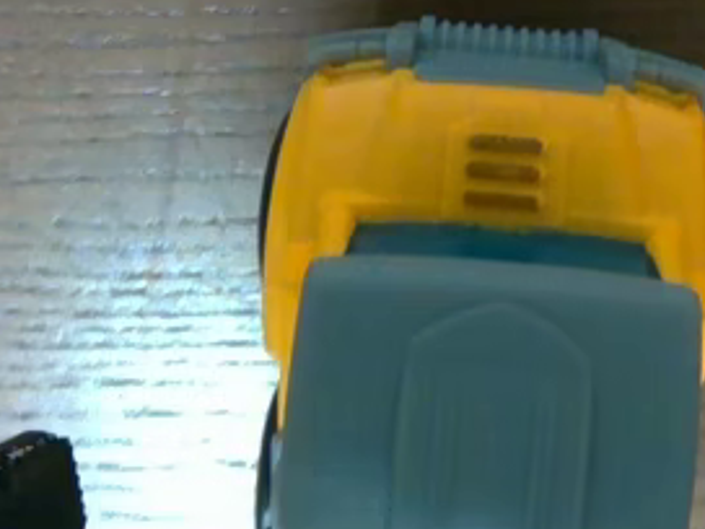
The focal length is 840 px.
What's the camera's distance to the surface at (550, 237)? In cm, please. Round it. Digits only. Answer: 9
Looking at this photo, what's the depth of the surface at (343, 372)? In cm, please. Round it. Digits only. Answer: 8
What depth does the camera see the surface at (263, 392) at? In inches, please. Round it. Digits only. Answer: 6
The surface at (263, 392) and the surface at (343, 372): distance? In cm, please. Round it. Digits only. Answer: 8
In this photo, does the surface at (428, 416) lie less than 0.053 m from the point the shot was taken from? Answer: No.
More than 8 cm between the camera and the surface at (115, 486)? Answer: Yes.
